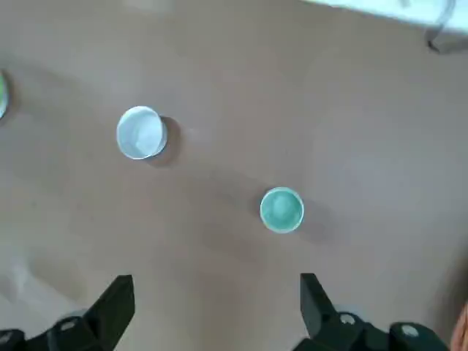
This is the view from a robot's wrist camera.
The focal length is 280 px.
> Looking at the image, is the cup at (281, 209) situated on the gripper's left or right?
right
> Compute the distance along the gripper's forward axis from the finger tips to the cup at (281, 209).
15.7 inches
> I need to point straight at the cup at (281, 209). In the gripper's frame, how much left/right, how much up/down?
right by 3.9 inches / down by 2.2 inches
